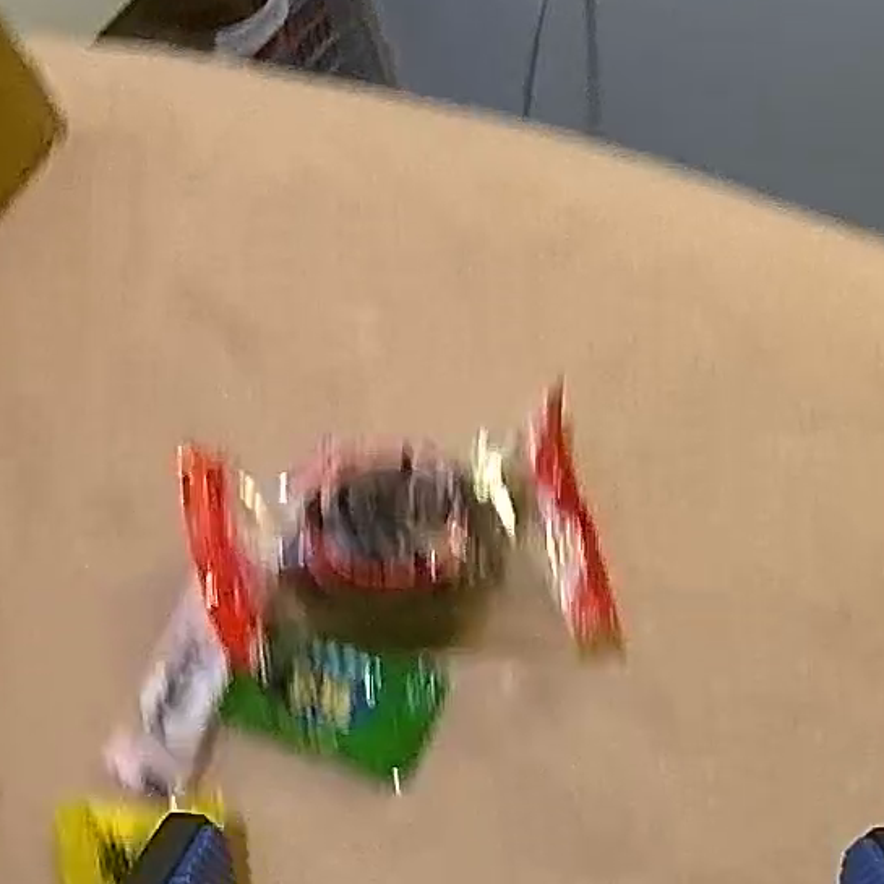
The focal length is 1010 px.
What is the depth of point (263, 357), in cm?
23.7
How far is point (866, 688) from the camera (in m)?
0.19
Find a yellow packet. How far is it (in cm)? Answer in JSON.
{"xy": [102, 836], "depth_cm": 19.8}
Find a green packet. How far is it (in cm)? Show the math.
Position in the image: (346, 703)
Endpoints: (264, 666), (431, 728)
Span in the image = √((431 − 264)² + (728 − 666)²) = 178 px
Physical span ≈ 3.6 cm
Depth = focal length × physical span / span in the image = 1010 × 3.6 / 178 = 20.4 cm
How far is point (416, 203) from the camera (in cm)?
24.7
